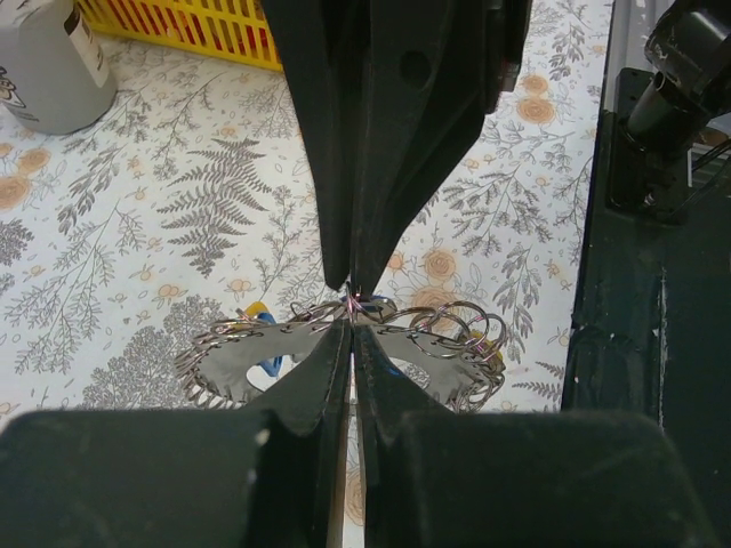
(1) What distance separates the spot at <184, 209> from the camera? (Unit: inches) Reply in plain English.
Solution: The range from the camera to the spot at <184, 209> is 16.1in.
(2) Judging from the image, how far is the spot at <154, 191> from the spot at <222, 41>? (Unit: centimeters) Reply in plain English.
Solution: The 3D distance between the spot at <154, 191> and the spot at <222, 41> comes to 18.2cm.
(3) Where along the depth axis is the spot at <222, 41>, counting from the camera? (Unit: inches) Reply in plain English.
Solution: In camera coordinates, the spot at <222, 41> has a depth of 18.5in.
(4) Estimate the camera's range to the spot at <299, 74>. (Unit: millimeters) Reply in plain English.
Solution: Looking through the camera, the spot at <299, 74> is about 124mm away.
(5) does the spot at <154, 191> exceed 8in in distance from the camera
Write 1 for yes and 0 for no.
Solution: 1
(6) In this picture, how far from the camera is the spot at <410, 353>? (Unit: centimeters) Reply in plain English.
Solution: The distance between the lens and the spot at <410, 353> is 17.4cm.
